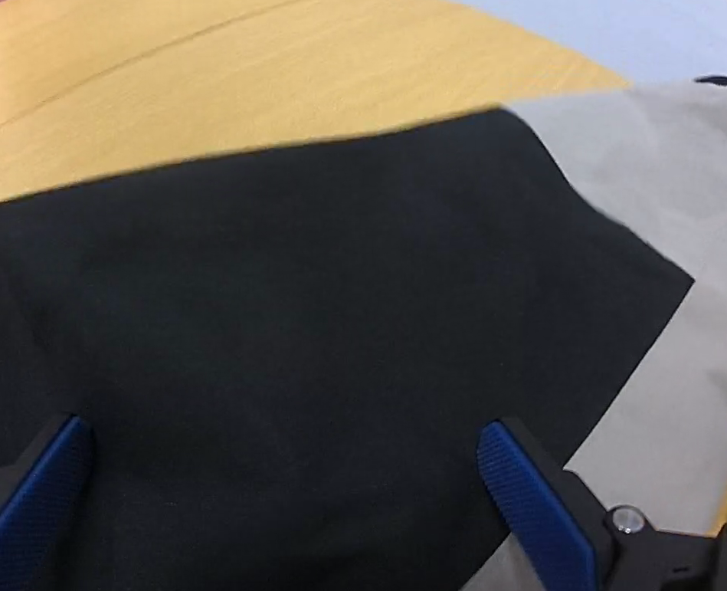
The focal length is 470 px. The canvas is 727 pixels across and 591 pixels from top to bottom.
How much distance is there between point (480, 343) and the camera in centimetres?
14.0

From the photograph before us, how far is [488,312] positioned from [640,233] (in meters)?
0.11

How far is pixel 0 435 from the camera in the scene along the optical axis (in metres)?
0.10

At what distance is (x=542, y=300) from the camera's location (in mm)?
154

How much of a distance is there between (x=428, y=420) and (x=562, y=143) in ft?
0.60

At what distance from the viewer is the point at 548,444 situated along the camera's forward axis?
119 mm

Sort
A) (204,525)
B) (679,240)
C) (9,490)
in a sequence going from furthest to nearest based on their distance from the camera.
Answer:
(679,240)
(204,525)
(9,490)

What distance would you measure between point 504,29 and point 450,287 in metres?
0.37

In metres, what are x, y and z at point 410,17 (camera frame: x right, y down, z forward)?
(0.051, -0.251, 0.374)

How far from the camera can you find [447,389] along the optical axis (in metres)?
0.13

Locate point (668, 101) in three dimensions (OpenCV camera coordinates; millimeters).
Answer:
(260, -152, 304)

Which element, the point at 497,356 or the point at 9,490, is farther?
the point at 497,356

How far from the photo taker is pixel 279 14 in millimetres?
354

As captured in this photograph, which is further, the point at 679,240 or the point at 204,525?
the point at 679,240

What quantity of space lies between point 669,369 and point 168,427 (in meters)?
0.16

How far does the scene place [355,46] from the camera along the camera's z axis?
31.1 centimetres

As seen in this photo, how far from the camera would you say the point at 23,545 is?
61mm

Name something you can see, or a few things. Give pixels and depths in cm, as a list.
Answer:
- yellow tabletop (227, 66): 27.8 cm
- garment (304, 342): 13.0 cm
- beige sleeve (687, 219): 20.7 cm
